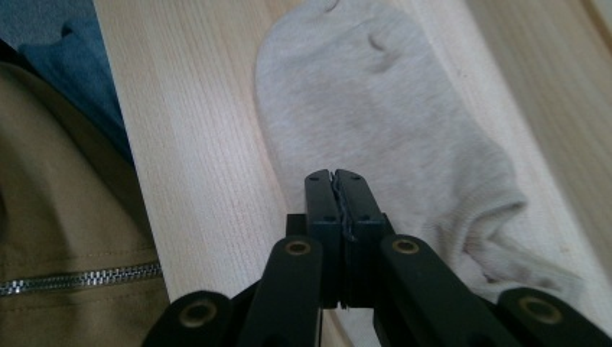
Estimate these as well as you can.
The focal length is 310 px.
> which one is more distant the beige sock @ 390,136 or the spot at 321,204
the beige sock @ 390,136
